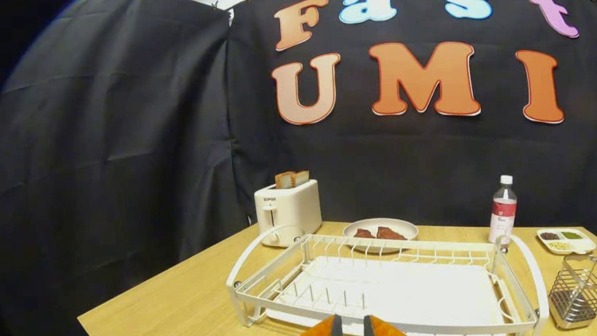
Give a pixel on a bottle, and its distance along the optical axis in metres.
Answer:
[504, 211], 0.431 metres

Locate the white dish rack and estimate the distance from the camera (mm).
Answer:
[384, 287], 360 mm

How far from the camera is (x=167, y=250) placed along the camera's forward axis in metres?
0.845

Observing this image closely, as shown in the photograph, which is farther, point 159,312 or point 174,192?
point 174,192

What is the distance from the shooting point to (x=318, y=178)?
92.0 cm

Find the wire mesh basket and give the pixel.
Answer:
(580, 289)

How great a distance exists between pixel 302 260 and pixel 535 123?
2.613 feet

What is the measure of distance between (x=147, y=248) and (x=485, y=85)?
1.266m

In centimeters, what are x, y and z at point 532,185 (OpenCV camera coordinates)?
(69.4, 2.6, 55.1)

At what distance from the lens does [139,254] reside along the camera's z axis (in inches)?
29.90

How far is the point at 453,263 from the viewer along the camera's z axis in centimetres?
40.1

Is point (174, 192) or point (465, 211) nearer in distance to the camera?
point (465, 211)

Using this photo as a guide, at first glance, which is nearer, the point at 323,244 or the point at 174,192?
the point at 323,244

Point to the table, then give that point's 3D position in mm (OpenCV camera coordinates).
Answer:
[176,328], at (-202, 255, 289)

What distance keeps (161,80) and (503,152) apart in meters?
1.206

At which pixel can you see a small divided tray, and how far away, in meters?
(566, 240), 0.351 meters

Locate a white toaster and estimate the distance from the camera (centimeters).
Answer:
(288,211), 58.8 centimeters

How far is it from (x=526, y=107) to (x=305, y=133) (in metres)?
0.752

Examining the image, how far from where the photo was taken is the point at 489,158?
2.048ft

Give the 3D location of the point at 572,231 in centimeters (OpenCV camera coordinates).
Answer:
(71.8, 15.2, 37.9)

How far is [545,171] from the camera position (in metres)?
0.526

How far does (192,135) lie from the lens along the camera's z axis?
96.7 centimetres

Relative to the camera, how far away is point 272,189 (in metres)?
0.635
